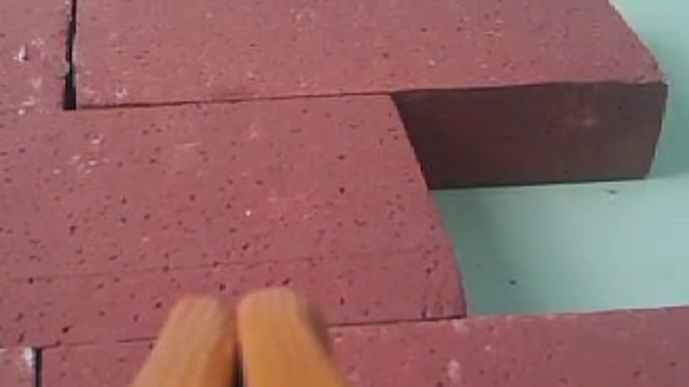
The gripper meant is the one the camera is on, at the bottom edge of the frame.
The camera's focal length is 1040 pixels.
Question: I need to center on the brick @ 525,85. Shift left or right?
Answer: Right

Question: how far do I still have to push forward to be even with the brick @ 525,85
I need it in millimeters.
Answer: 279 mm

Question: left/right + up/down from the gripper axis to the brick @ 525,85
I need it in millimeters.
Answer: 112 mm right, 66 mm down

